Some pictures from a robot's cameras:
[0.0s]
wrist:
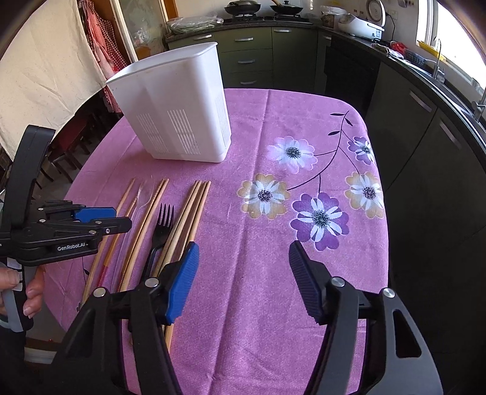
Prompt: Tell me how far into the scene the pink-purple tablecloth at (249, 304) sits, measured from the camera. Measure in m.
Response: roughly 0.165 meters

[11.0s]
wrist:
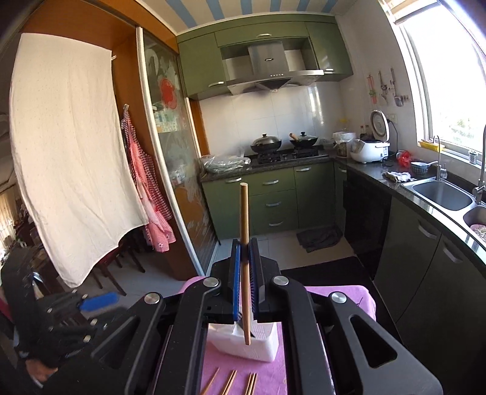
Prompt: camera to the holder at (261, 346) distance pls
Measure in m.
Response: roughly 0.248 meters

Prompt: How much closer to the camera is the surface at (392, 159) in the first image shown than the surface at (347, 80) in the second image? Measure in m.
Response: 0.897 meters

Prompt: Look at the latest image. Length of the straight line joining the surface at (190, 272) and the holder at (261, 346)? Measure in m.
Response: roughly 1.401 meters

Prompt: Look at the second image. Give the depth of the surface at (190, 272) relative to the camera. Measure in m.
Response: roughly 1.508 meters

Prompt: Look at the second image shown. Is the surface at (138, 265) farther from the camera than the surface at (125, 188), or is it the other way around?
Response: the surface at (138, 265)

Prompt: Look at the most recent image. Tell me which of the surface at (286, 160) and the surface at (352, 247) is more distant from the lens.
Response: the surface at (286, 160)

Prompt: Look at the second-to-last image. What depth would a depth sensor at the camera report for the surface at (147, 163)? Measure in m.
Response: roughly 0.288 meters

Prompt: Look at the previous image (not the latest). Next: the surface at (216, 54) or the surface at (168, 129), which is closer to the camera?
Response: the surface at (216, 54)

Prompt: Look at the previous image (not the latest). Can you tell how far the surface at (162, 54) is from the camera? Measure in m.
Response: roughly 0.172 meters

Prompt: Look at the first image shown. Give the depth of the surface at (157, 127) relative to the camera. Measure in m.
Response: roughly 0.218 meters

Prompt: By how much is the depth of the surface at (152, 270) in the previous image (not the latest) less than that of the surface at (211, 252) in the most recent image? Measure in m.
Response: 1.620 meters

